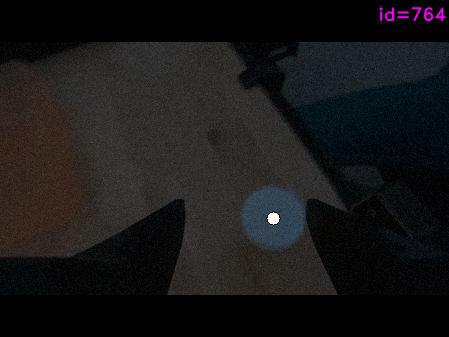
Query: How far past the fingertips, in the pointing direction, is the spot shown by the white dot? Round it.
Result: 4 cm
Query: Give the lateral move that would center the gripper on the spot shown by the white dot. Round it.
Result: 2 cm to the right
